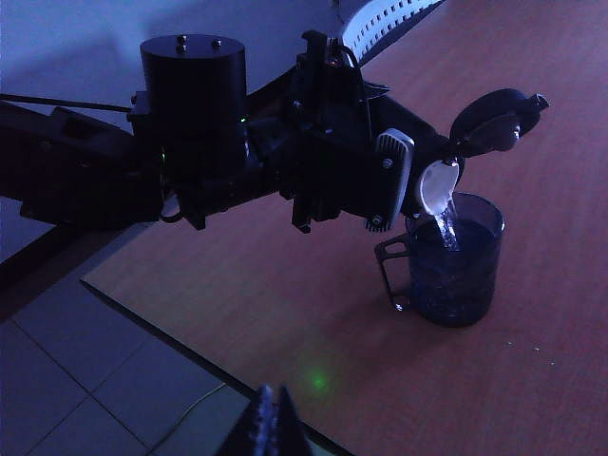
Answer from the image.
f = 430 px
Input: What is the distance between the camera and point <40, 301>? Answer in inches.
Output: 67.9 inches.
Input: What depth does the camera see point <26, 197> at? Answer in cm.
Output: 25.0 centimeters.
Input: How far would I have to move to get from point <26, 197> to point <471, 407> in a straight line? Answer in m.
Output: 0.343 meters.
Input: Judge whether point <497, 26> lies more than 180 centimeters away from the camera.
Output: No.
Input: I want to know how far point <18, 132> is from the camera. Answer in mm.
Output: 232 millimeters.
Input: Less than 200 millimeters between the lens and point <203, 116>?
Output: No.
